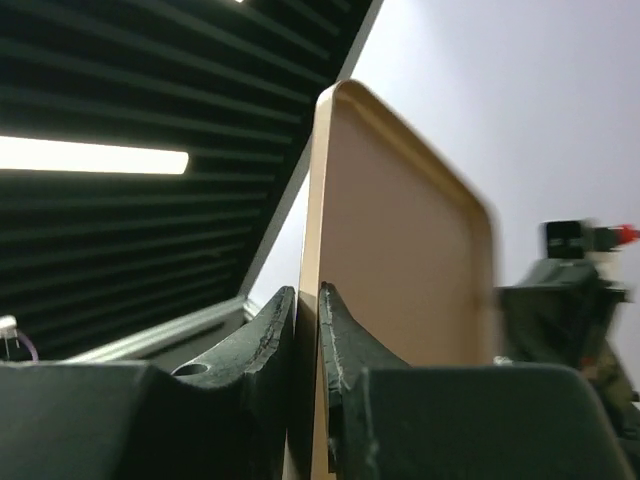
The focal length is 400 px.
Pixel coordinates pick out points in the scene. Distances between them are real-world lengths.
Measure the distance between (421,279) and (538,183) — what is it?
0.545m

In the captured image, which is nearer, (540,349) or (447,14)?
(540,349)

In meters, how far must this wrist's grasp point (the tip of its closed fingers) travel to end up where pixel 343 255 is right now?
0.027

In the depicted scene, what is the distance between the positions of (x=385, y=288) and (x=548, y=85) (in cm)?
60.7

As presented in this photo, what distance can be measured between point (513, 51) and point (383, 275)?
2.049 ft

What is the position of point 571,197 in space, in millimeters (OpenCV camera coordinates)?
(404, -74, 633)

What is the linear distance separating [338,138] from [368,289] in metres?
0.071

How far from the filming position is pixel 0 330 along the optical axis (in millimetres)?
636

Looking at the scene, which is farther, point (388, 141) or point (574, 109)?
point (574, 109)

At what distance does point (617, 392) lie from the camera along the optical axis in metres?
0.354

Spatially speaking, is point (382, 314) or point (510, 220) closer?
point (382, 314)

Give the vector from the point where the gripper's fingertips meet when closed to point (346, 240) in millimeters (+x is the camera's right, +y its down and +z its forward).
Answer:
(16, -20, 23)

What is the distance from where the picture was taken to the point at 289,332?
4.65 inches

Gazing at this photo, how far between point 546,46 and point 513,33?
5.6 cm

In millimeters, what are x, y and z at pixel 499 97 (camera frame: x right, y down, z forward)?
(300, -246, 663)

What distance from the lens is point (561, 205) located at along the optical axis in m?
0.641

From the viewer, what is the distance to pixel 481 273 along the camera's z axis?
29.5 centimetres

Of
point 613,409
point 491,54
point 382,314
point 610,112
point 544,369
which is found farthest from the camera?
point 491,54

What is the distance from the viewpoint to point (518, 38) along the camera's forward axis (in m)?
0.632

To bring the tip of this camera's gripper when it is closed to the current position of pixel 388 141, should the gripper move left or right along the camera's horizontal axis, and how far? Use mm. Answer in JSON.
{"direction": "right", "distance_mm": 42}

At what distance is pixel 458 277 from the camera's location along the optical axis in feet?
0.867

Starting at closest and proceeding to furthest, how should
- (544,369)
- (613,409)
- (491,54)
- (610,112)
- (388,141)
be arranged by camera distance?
(544,369) → (388,141) → (613,409) → (610,112) → (491,54)

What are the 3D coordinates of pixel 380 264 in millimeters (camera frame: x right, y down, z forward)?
(28, 10, 191)

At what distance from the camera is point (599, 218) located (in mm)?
618

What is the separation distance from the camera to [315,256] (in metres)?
0.135

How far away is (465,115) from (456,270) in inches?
20.68

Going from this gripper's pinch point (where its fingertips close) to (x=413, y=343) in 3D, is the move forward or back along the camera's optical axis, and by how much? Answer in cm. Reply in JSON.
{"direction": "forward", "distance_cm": 5.5}
